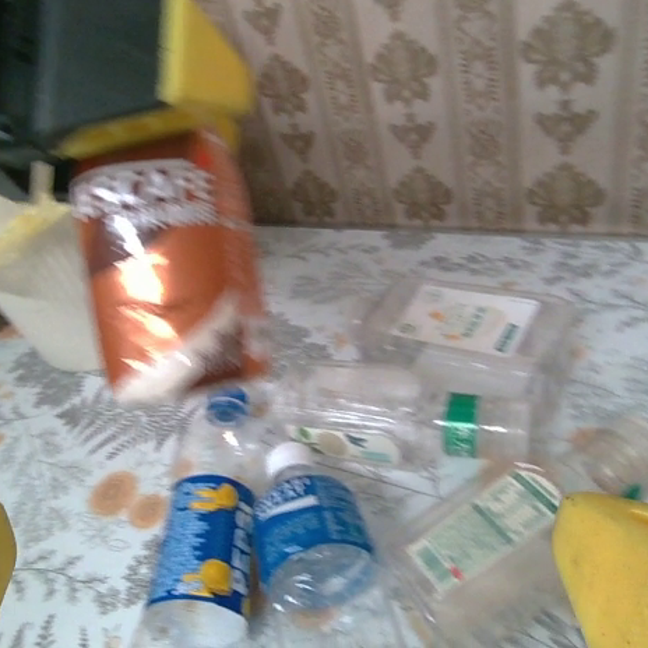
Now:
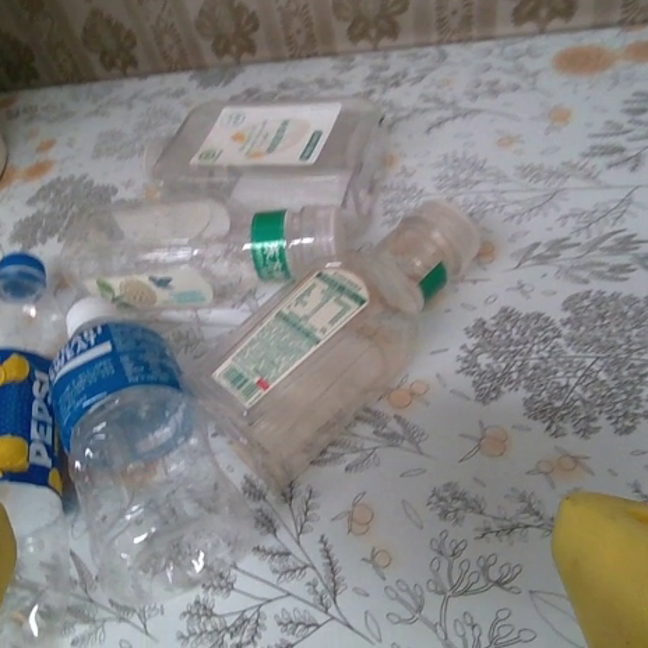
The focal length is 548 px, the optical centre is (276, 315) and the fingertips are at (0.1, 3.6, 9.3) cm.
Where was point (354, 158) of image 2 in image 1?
[547, 356]
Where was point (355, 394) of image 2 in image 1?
[536, 596]
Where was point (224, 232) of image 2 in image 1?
[415, 402]
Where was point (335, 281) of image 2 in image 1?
[530, 484]
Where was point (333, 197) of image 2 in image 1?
[525, 391]
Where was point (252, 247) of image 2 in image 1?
[443, 425]
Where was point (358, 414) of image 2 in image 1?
[536, 615]
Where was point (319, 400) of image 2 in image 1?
[506, 598]
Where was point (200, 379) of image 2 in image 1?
[394, 551]
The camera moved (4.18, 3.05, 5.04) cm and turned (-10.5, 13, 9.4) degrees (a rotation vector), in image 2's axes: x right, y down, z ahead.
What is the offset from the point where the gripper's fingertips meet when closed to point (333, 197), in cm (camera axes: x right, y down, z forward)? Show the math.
In image 1: (525, 391)
Lens distortion: small
Corrected for the turn = (525, 391) rotated by (10.5, -13, -9.4) degrees = (387, 259)
Disparity in y = 259 - 197 = 62 px
Pixels from centre = 259 - 315 = -56 px
Depth = (focal length · move down - pixels from centre · move ahead) / disparity = (548 · 3.05 - (-56) · 5.04) / 62 = (1671.4 - (-282.24)) / 62 = 1953.64 / 62 = 31.5 cm
Right of the camera = (x - centre x) · depth / focal length = (333 - 276) · 31.5 / 548 = 3.3 cm
Down from the camera = (y - centre y) · depth / focal length = (197 - 315) · 31.5 / 548 = -6.8 cm
Offset = (right, down, depth) - fingertips = (3.3, -6.8, 31.5) - (0.1, 3.6, 9.3) = (3.2, -10.4, 22.2) cm
Would closing now pinch that exact spot? no
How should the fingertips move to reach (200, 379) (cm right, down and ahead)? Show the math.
In image 1: (394, 551)
Lens distortion: small
Corrected for the turn = (394, 551) rotated by (10.5, -13, -9.4) degrees = (291, 424)
Disparity in x = 291 - 200 = 91 px
Pixels from centre = 291 - 276 = 15 px
Depth = (focal length · move right - pixels from centre · move ahead) / disparity = (548 · 4.18 - 15 · 5.04) / 91 = (2290.64 - 75.6) / 91 = 2215.04 / 91 = 24.3 cm
Right of the camera = (x - centre x) · depth / focal length = (200 - 276) · 24.3 / 548 = -3.4 cm
Down from the camera = (y - centre y) · depth / focal length = (379 - 315) · 24.3 / 548 = 2.8 cm
Offset = (right, down, depth) - fingertips = (-3.4, 2.8, 24.3) - (0.1, 3.6, 9.3) = (-3.5, -0.8, 15.0) cm
Would closing now pinch that exact spot? no
